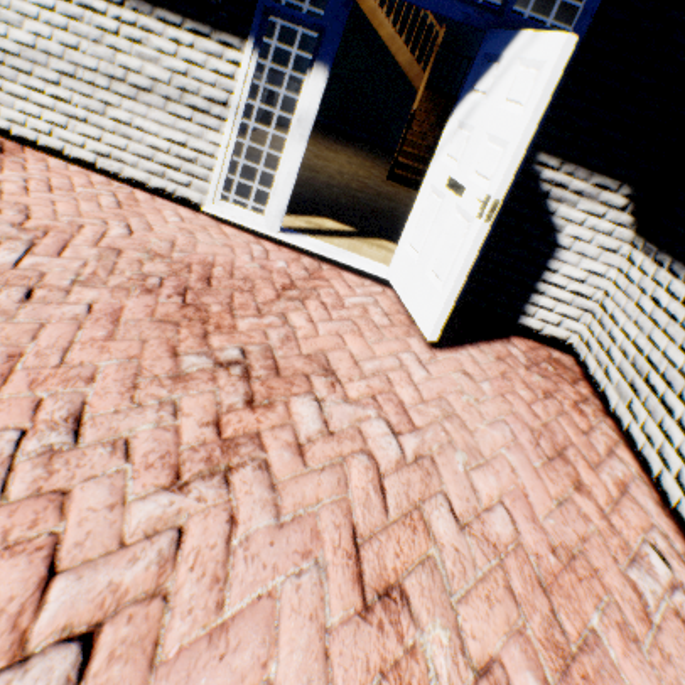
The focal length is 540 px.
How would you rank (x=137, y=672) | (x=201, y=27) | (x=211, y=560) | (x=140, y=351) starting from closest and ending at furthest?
(x=137, y=672) < (x=211, y=560) < (x=140, y=351) < (x=201, y=27)

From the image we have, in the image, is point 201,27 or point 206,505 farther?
point 201,27

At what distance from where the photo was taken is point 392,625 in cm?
201

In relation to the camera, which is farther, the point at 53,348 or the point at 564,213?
the point at 564,213

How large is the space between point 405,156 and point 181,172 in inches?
241

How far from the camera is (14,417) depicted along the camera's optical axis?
2174 mm

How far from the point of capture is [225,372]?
116 inches

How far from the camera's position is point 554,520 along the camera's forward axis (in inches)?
113

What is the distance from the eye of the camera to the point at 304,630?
187 centimetres

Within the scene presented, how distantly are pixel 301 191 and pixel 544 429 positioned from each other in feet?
14.1

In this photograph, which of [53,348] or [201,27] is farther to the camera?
[201,27]

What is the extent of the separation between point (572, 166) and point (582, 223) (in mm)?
510

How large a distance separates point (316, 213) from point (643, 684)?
4.93 m

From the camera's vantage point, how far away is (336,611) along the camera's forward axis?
1973 millimetres

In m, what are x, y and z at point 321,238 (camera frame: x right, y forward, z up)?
(-0.21, 5.29, 1.06)

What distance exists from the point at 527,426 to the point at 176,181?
3633mm

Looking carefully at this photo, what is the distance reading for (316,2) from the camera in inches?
493

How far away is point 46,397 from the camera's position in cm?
233

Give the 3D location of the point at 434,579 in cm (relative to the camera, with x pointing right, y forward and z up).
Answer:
(36, 225, -92)

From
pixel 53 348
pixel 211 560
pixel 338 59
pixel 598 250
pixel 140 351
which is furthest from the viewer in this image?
pixel 338 59

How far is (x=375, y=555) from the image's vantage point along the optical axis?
7.37 feet

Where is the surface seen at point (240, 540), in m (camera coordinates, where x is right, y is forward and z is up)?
(-0.37, 2.07, -0.71)

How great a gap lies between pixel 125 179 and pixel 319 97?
2.17 metres
